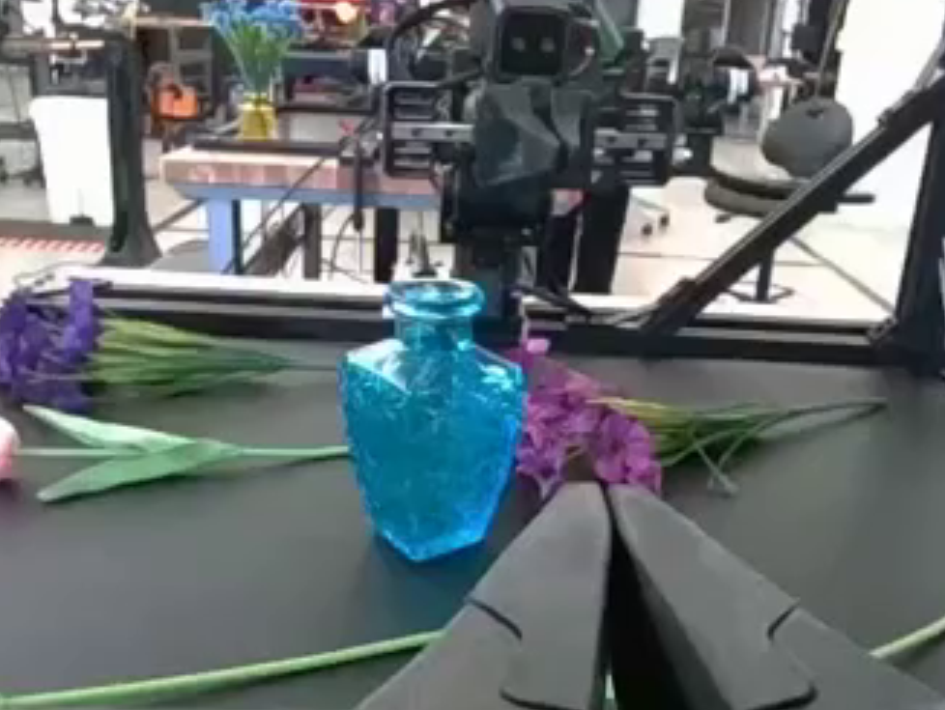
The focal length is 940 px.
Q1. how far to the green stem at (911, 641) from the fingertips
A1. 35.1cm

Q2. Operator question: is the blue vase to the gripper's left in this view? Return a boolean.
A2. true

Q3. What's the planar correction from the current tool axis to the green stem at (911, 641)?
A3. 15.6cm to the right / 19.5cm down

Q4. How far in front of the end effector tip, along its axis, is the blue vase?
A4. 29.3cm

